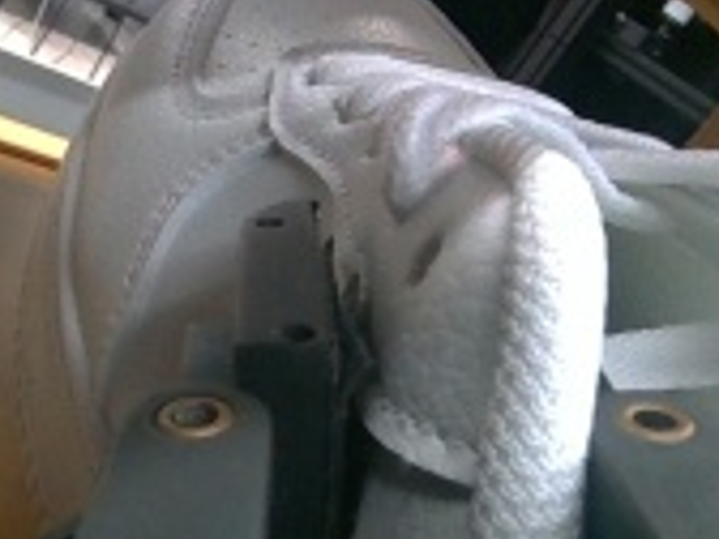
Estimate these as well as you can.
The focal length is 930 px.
Q: What's farther from the viewpoint: point 130,536 or point 498,40?
A: Of point 130,536 and point 498,40, the camera is farther from point 498,40.
Q: What's farther from the viewpoint: point 451,357 or point 2,254?
A: Of point 451,357 and point 2,254, the camera is farther from point 2,254.
Q: What's farther from the viewpoint: point 588,280 or point 652,109?
A: Of point 588,280 and point 652,109, the camera is farther from point 652,109.
Q: Distance between point 588,280 and point 2,254 please
A: Measured point to point, point 588,280 and point 2,254 are 19.7 centimeters apart.
Q: distance camera point 425,438
A: The distance between the lens and point 425,438 is 8.7 centimeters.
